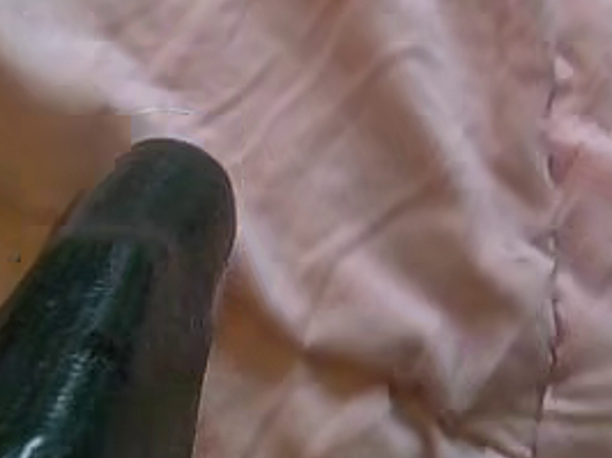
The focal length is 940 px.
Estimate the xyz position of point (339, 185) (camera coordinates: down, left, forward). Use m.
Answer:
(-0.010, -0.008, 0.218)

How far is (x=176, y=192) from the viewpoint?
0.303 feet

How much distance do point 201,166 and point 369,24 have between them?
136 mm

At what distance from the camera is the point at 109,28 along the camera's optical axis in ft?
0.740

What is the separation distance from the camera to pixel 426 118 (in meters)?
0.220

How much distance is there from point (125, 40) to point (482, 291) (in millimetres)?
104

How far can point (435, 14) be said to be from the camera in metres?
0.230

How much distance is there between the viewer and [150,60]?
0.737 feet

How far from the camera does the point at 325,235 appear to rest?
0.214 meters

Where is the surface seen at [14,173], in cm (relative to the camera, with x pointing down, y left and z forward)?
(-1.3, 6.5, 21.2)

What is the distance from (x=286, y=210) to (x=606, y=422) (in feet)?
0.279

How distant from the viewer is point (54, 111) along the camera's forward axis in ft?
0.686

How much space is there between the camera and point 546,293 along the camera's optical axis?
0.208 meters

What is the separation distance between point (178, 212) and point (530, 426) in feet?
0.448

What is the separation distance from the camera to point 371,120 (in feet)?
0.728

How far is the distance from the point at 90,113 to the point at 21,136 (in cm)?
1.6

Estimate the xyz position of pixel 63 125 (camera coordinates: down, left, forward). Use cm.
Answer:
(-2.3, 5.4, 20.9)
